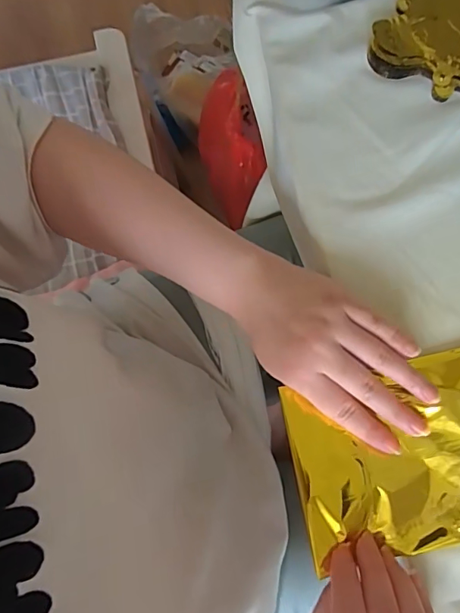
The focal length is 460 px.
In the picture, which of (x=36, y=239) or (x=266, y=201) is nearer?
(x=36, y=239)

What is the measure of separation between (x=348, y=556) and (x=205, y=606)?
95 mm

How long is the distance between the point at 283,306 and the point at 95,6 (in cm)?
173.3

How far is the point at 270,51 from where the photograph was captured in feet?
1.292

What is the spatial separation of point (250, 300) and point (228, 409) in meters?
0.223

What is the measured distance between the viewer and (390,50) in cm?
35.6

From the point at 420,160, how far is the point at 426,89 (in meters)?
0.067

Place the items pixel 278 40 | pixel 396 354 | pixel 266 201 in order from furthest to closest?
pixel 266 201 → pixel 278 40 → pixel 396 354

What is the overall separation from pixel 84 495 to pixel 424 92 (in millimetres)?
381

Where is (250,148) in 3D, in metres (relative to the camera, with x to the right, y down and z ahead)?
(0.039, -0.223, 0.643)

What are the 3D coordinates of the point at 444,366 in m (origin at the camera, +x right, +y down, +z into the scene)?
(0.158, 0.043, 0.305)

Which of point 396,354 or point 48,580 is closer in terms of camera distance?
point 48,580

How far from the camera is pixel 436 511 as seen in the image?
0.923 feet

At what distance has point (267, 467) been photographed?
50.8 centimetres

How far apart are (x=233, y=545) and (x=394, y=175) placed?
12.79 inches

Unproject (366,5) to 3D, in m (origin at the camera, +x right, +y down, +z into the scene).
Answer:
(0.125, -0.267, 0.383)

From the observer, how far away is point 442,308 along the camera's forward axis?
1.035ft

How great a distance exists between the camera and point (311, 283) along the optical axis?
1.056 feet

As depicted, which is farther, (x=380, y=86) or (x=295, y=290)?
(x=380, y=86)

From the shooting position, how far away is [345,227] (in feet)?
1.126

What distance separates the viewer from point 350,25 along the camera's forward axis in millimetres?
381

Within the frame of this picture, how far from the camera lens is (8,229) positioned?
1.168ft

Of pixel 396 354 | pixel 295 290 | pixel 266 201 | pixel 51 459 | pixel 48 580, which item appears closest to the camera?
pixel 48 580
